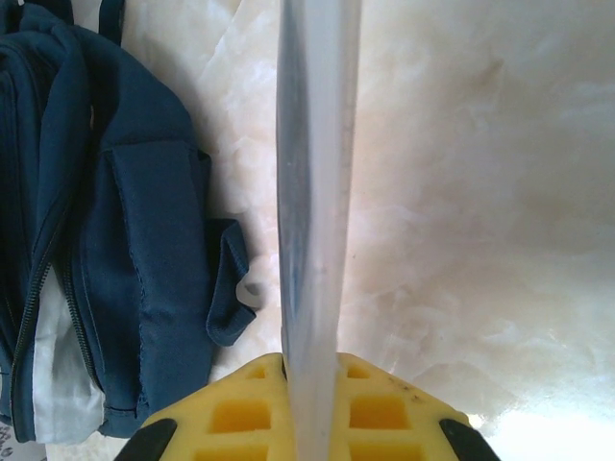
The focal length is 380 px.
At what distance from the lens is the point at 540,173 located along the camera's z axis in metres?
0.12

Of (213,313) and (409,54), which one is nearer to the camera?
(409,54)

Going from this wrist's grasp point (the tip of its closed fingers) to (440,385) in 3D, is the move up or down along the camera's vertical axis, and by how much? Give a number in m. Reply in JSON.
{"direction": "down", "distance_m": 0.024}

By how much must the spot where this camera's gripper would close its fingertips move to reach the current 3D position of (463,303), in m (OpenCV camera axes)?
(0.056, -0.010, 0.045)

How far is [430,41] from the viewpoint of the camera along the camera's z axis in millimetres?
135

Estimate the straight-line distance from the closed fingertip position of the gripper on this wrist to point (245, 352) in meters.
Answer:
0.14

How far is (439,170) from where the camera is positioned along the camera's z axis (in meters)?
0.14

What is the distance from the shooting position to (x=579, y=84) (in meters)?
0.11

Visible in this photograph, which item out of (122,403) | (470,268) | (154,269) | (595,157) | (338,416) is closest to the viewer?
(338,416)

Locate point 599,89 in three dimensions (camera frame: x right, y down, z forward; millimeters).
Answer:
(83, -41, 106)

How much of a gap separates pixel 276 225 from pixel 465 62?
0.11m

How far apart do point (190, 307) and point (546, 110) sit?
0.542 feet

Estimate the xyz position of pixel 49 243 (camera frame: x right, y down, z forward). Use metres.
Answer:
(-0.128, 0.004, 0.185)

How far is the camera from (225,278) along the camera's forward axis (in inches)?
7.88

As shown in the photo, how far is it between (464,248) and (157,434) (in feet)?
0.38

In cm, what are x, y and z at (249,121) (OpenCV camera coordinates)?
(-3.1, -6.1, 20.2)

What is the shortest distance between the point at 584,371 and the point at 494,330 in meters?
0.03

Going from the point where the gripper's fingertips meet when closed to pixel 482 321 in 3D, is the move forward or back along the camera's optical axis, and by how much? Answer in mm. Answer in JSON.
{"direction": "forward", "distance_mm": 41}

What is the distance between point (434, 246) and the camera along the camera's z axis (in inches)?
5.63

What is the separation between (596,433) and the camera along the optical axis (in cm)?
11.5

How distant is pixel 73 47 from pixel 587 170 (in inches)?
9.74

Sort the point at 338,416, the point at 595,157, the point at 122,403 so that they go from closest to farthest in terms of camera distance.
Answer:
the point at 338,416 → the point at 595,157 → the point at 122,403

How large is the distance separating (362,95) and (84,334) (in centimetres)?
18.4

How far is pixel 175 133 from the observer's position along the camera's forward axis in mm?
206

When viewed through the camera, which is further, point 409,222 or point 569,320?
point 409,222

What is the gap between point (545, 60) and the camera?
113 millimetres
